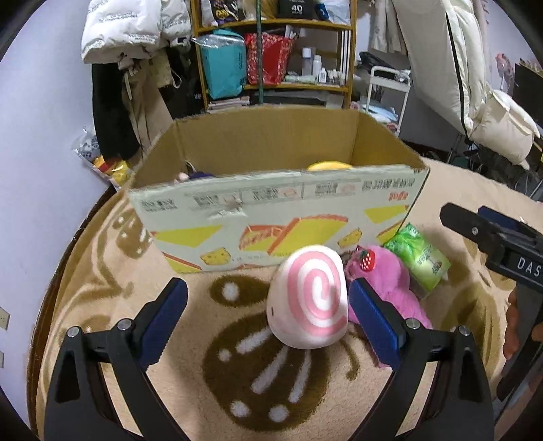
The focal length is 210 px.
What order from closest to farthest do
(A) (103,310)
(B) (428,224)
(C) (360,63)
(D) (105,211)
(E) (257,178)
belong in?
(E) (257,178)
(A) (103,310)
(B) (428,224)
(D) (105,211)
(C) (360,63)

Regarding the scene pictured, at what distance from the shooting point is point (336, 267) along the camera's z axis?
15.3 centimetres

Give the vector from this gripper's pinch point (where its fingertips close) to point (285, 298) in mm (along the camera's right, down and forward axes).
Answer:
(12, 17, 5)

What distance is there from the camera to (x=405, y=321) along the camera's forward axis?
6.6 centimetres

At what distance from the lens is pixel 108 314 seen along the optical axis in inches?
6.83

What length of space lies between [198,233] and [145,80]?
90.8 centimetres

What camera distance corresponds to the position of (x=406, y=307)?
5.06 inches

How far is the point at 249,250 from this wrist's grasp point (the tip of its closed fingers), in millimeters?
54

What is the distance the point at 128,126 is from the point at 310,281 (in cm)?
96.3

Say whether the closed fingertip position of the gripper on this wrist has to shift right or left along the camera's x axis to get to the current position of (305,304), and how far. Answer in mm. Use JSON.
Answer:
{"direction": "right", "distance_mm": 25}

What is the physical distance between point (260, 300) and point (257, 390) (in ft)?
0.283

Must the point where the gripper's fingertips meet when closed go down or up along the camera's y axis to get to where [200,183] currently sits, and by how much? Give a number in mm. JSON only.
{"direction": "up", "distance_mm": 57}

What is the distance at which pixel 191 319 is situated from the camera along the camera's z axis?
173 millimetres

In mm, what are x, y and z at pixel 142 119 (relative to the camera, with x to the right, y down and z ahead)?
(-574, -463, 743)

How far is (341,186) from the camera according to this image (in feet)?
0.448

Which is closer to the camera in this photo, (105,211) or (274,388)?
(274,388)

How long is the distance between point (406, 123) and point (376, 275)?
4.683 ft

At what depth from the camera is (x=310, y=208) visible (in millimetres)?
150

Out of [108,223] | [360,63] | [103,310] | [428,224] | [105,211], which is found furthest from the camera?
[360,63]

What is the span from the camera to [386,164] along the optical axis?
20.2 cm

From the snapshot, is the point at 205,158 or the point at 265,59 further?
the point at 265,59

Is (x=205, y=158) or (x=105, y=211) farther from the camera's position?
(x=105, y=211)

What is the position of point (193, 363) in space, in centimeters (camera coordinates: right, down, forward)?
(-6.6, 12.5, 14.5)

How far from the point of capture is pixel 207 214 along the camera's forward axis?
0.461ft

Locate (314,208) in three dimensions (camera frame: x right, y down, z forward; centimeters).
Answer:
(3.4, -0.9, 15.0)

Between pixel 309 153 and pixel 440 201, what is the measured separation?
0.254 metres

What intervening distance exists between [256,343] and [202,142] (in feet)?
0.759
